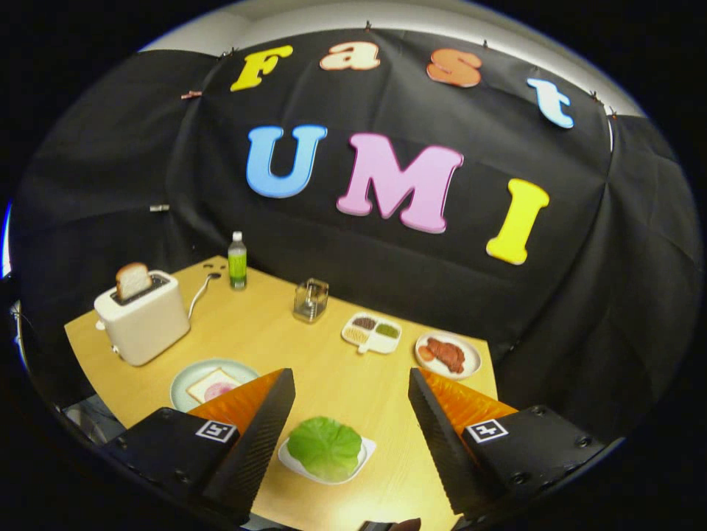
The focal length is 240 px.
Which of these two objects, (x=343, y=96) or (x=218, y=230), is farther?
(x=218, y=230)

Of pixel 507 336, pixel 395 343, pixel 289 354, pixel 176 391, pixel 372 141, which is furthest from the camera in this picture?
pixel 507 336

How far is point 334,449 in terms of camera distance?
27.4 centimetres

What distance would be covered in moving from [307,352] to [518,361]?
80.0 cm

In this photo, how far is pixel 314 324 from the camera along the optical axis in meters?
0.676

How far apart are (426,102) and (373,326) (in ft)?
2.693

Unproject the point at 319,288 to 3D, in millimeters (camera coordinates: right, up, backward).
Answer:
(-102, -79, -710)

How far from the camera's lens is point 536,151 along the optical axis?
1.717ft

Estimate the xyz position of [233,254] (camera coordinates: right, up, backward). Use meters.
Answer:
(-0.388, 0.045, -0.711)

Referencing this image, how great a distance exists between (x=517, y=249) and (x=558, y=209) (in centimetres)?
23.5

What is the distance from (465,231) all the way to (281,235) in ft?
2.104

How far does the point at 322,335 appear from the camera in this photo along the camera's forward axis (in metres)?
0.626

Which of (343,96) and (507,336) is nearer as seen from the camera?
(343,96)

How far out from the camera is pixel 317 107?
0.668m

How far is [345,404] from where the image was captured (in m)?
0.402

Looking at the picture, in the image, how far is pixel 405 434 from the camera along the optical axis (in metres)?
0.332

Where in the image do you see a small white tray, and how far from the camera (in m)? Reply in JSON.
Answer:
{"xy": [362, 451], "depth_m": 0.284}

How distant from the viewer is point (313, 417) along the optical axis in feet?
1.180
